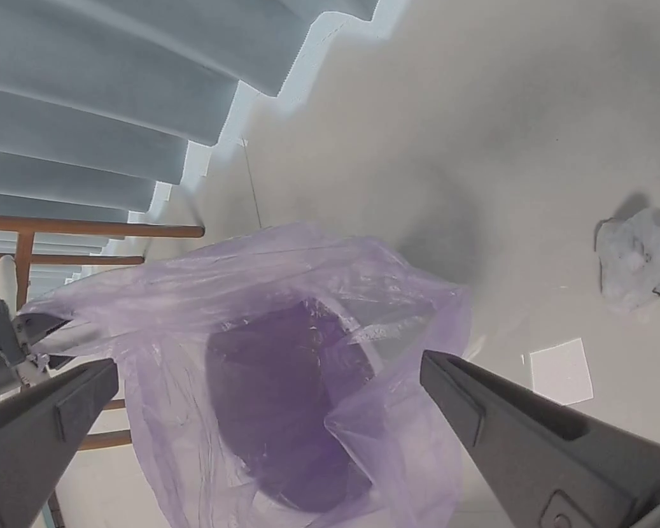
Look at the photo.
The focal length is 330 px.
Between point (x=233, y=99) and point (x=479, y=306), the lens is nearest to point (x=479, y=306).
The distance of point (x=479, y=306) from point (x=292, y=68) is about 513 millimeters.
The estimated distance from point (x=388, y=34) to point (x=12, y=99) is 677 millimeters.
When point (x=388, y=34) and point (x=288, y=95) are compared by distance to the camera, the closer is point (x=388, y=34).
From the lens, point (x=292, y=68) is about 552 millimeters away.
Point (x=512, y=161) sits 371 millimeters from the camera.
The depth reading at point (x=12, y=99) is 371 millimeters.
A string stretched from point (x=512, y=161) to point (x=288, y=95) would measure 407 millimeters.
